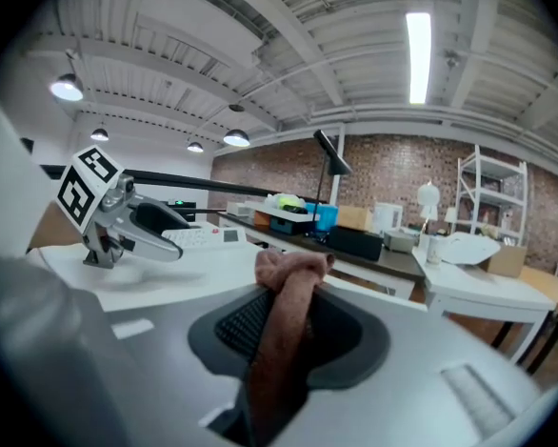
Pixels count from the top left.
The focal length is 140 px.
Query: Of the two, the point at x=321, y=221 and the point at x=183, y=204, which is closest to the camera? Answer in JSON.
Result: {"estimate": "point at x=321, y=221"}
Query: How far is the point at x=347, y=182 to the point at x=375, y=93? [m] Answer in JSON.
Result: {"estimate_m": 1.71}
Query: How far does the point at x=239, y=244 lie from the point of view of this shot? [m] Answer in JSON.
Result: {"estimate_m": 0.43}
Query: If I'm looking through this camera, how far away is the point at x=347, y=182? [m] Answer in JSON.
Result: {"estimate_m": 2.45}
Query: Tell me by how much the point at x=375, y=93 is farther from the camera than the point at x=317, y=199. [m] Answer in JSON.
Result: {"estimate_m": 0.94}
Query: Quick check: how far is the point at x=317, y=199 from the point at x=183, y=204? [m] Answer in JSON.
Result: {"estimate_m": 6.42}
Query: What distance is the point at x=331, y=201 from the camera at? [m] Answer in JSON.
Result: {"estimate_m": 2.54}
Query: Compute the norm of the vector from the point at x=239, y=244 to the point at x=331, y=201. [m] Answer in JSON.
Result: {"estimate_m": 2.43}
